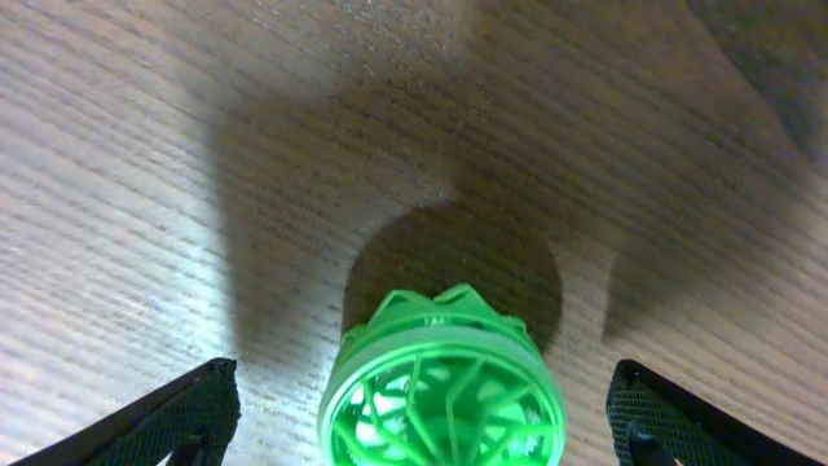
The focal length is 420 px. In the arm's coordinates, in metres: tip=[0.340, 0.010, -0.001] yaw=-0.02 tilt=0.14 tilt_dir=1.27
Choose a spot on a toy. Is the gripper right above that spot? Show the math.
Toy: pixel (441, 387)
Spot straight below the gripper: (412, 382)
Error right in the image ≈ 0.006 m
Error up in the image ≈ 0.009 m
Image right, in the arm's axes = (cos(yaw), sin(yaw)) = (cos(-0.02), sin(-0.02)) = (1.000, -0.020)
Image up, in the arm's axes = (-sin(yaw), cos(yaw)) = (0.020, 1.000)
Move = error right × image right + error up × image up = 0.006 × (1.000, -0.020) + 0.009 × (0.020, 1.000) = (0.006, 0.009) m
Goal = tip + move = (0.340, 0.010) + (0.006, 0.009) = (0.346, 0.019) m
Distance to move = √(0.006² + 0.009²) = 0.011 m
Lined up (within 0.02 m)? 0.011 < 0.02, so yes
